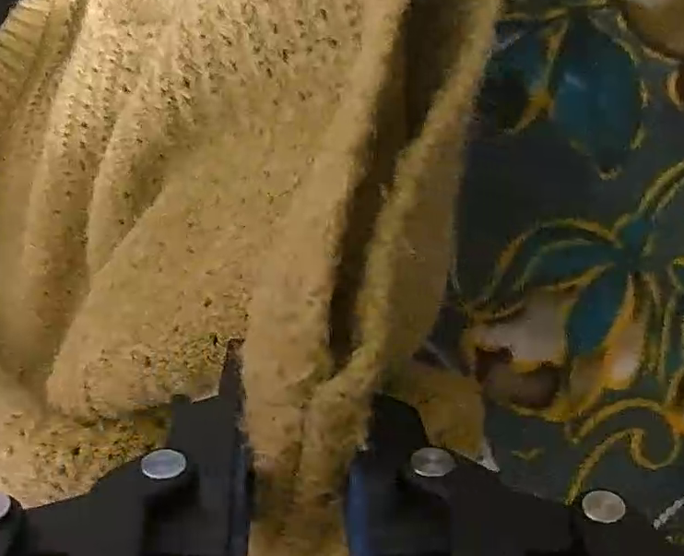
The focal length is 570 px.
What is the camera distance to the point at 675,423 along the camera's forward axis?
16.3cm

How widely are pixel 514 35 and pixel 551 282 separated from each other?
9.5 centimetres

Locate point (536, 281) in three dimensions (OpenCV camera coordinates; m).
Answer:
(0.067, 0.002, 0.186)

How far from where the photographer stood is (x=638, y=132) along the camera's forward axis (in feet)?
0.576

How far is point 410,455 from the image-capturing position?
0.085 metres

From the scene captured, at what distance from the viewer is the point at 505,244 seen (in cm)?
19.2

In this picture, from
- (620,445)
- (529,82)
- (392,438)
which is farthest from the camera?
(529,82)

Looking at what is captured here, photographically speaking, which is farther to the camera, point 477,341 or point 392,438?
point 477,341

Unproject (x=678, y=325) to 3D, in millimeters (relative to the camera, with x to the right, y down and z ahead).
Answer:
(113, 19, 166)

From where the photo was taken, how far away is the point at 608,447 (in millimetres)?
170

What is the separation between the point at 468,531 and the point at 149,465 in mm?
46

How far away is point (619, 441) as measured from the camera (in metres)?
0.169

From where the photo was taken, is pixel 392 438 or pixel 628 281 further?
pixel 628 281

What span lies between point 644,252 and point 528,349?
0.052 m

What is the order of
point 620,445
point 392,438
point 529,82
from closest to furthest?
point 392,438, point 620,445, point 529,82

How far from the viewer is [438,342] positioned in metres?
0.197

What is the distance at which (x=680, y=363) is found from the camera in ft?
0.538

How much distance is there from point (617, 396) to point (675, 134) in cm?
9.2

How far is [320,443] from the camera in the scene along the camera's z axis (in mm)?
88

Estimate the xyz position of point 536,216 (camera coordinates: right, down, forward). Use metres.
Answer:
(0.068, -0.020, 0.188)

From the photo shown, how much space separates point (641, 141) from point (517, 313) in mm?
75
